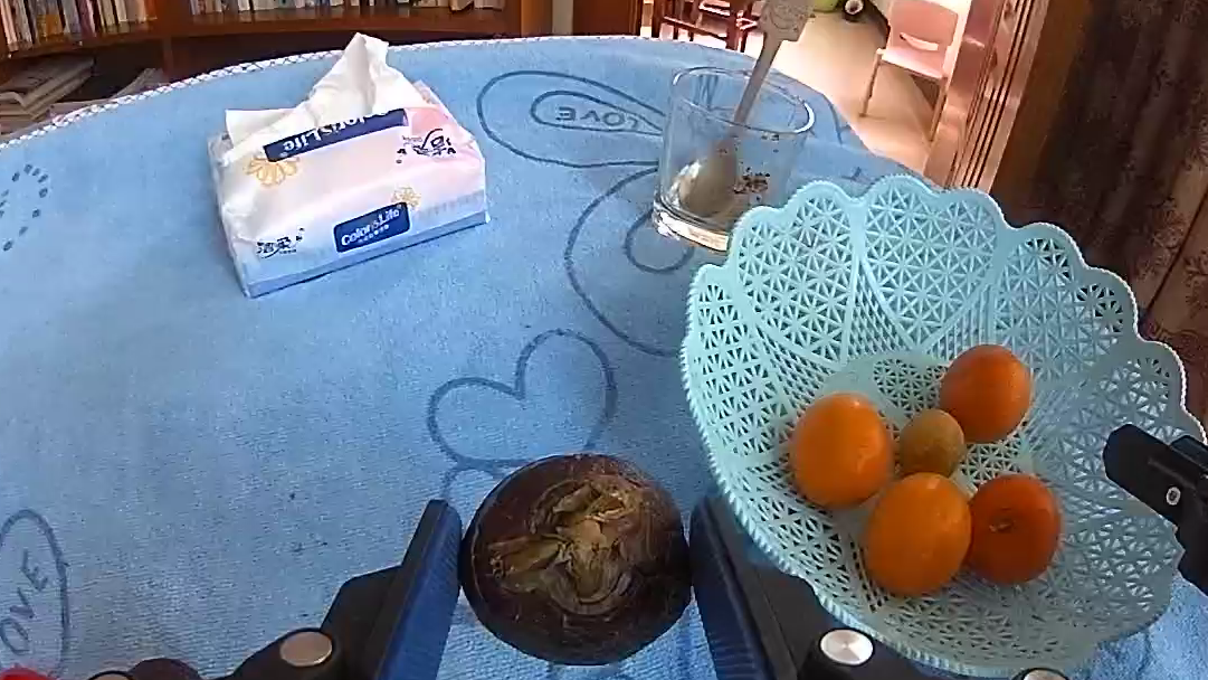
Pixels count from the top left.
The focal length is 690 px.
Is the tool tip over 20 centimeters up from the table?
no
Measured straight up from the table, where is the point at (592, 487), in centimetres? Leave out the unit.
10.2
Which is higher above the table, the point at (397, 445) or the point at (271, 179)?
point at (271, 179)
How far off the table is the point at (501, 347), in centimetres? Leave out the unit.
0.0
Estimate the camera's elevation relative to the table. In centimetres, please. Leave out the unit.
20.4
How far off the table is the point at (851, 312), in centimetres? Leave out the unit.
1.7
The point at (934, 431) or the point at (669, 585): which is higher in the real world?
point at (669, 585)
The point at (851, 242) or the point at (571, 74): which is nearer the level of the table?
point at (571, 74)
